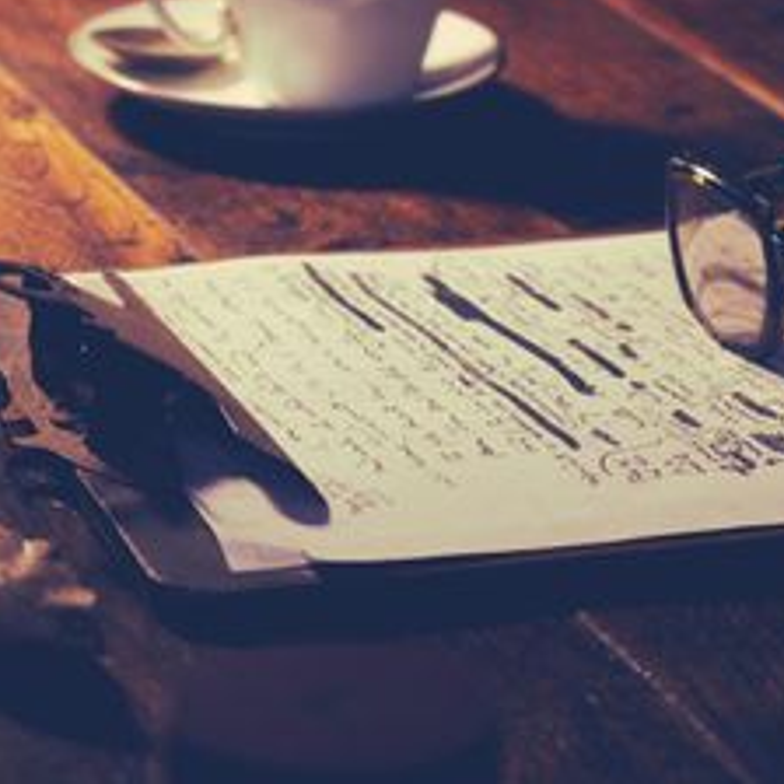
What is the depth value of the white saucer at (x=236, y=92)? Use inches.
56.5

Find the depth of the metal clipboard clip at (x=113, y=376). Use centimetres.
113.5

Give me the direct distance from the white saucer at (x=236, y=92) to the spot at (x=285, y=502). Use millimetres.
349

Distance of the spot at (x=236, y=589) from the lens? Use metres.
1.070

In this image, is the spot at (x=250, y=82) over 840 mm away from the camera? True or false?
true

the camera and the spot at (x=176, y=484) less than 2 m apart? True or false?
true

